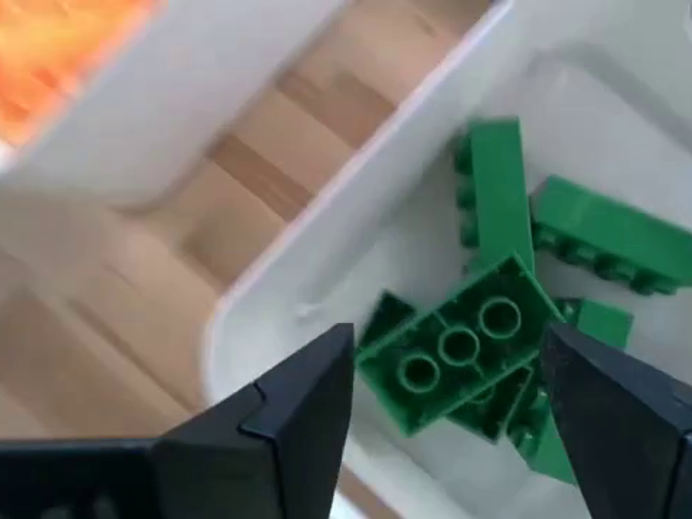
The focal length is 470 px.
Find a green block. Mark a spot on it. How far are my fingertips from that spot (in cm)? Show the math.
Where the fingertips would meet: at (453, 339), depth ~ 10.9 cm
Green block: at (645, 253), depth ~ 17.2 cm
Ahead = object depth - fingertip depth = 17.2 - 10.9 = 6.3 cm
Right of the fingertips ~ 7.7 cm
Down from the fingertips ~ -2.1 cm
Distance = sqrt(ahead**2 + right**2 + down**2) = sqrt(6.3**2 + 7.7**2 + (-2.1)**2) = 10.2 cm
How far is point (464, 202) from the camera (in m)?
0.195
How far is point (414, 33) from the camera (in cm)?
21.9
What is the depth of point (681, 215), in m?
0.206
